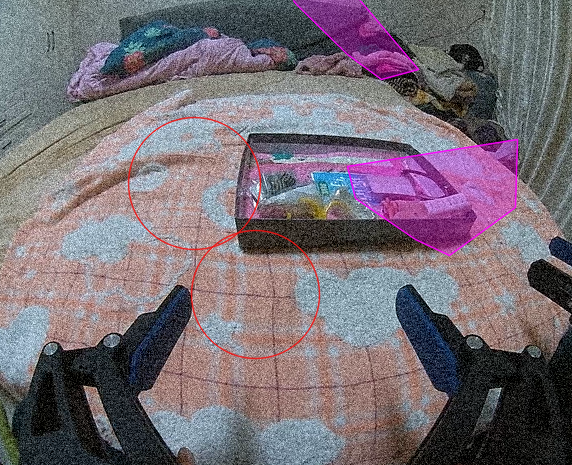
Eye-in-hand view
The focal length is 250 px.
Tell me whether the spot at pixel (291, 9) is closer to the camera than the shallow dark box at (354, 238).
No.
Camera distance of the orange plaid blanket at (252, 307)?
Approximately 21.1 cm.
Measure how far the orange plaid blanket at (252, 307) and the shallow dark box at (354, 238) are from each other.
Approximately 12.7 cm.
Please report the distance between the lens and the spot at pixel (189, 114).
Approximately 57.8 cm.
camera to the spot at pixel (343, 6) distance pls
Approximately 144.2 cm.
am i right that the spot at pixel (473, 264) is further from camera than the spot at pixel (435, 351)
Yes.
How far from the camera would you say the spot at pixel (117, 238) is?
Approximately 25.3 cm.
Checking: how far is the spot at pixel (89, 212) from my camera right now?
Approximately 29.0 cm.
